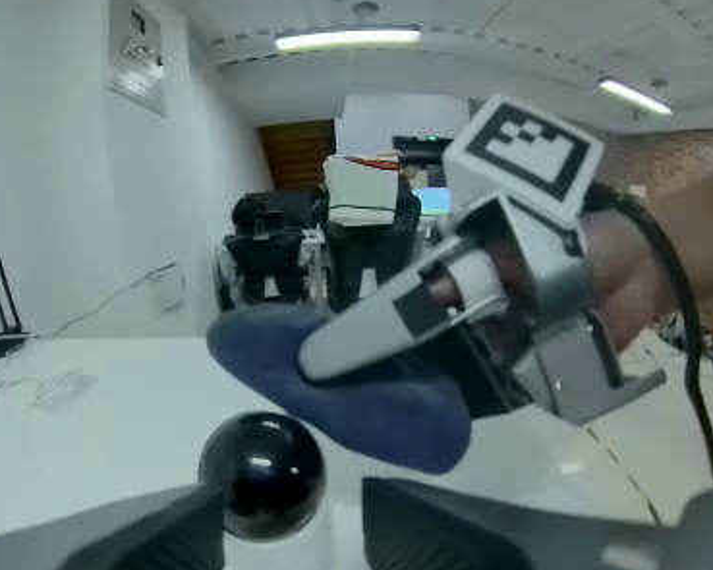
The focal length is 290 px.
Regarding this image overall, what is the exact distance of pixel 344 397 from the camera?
12.8cm

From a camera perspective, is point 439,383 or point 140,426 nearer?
point 439,383

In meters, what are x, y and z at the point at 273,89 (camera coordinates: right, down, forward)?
(-0.845, -2.326, 3.098)

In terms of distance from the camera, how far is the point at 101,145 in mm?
772

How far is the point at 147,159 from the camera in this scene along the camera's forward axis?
106.7cm

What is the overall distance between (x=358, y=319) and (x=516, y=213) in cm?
8.0

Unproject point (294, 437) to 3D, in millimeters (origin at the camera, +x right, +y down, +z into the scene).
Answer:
(-25, 67, 114)

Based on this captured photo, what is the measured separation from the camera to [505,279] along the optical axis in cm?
12.3

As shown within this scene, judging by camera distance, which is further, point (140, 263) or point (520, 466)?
point (140, 263)

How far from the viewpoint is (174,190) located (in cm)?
132.3

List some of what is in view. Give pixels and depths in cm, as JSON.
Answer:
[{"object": "cloth", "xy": [375, 400], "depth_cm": 12.8}]

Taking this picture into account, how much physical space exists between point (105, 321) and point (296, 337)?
1037mm

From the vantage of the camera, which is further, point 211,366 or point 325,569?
point 211,366

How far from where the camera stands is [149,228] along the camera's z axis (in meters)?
1.07

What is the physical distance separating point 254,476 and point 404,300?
0.316ft

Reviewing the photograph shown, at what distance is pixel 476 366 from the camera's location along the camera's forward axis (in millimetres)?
144

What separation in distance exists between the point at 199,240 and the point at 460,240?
1.80 meters

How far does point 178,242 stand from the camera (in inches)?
52.77
